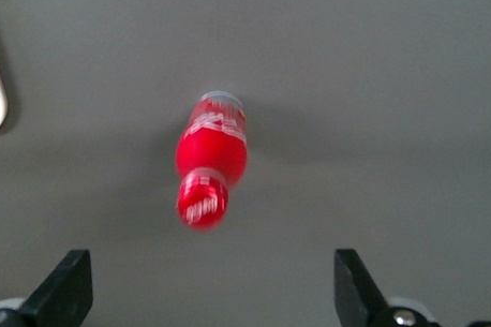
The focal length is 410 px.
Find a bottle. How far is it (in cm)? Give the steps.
Position in the image: (211, 157)
Edges: (176, 160), (246, 160)
Span in pixels = 246 − 176 = 70 px
Physical span ≈ 4.3 cm
Distance = focal length × physical span ÷ span in pixels = 410 × 4.3 ÷ 70 = 25.2 cm
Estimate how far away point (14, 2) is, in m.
0.367
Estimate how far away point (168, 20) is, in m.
0.373
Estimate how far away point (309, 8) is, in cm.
37.1
